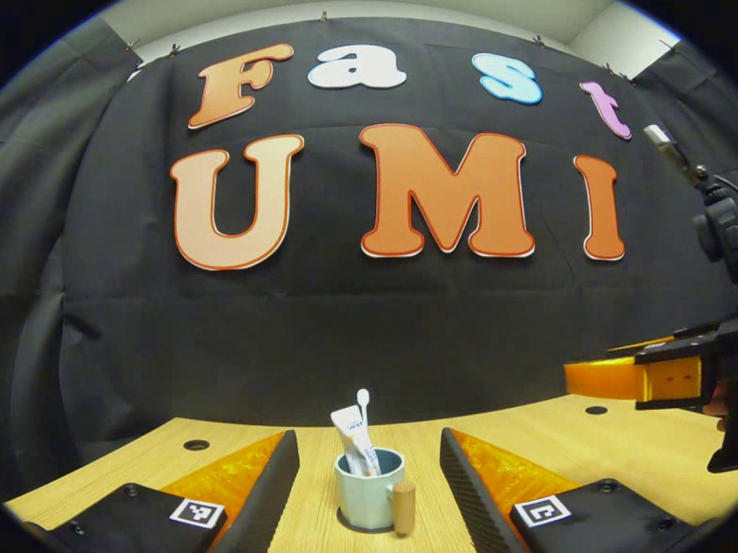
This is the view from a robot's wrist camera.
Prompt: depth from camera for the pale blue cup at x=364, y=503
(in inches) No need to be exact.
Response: 10

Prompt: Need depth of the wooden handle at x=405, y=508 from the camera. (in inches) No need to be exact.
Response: 9

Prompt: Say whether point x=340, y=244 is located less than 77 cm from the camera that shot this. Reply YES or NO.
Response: YES.

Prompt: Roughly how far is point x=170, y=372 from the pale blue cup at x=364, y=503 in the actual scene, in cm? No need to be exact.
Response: 58

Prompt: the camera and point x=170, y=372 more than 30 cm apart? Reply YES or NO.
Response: YES.

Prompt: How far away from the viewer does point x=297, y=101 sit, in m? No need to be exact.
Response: 0.60

